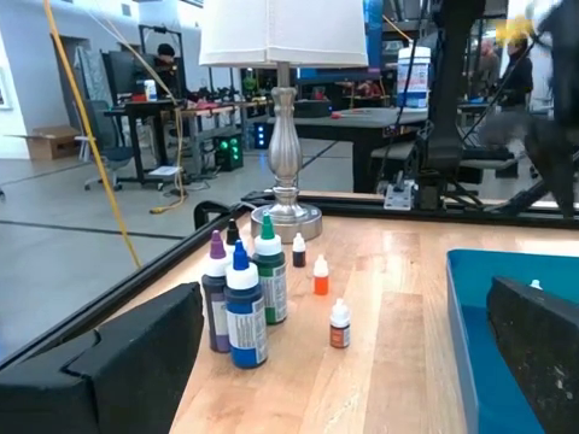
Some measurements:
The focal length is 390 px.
fingertips → the teal tray located at (572, 276):
0.391 metres
the small bottle located at (341, 315) fingertip range:
0.284 metres
end effector lateral offset to the lamp located at (261, 34):
left: 0.066 metres
